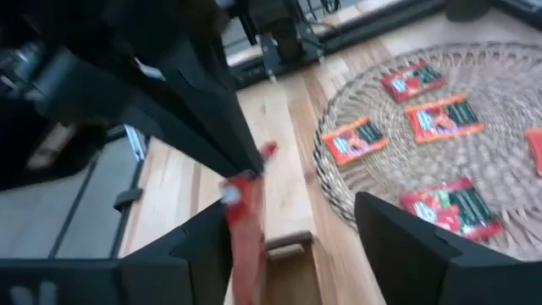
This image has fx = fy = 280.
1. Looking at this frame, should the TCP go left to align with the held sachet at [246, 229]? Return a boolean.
true
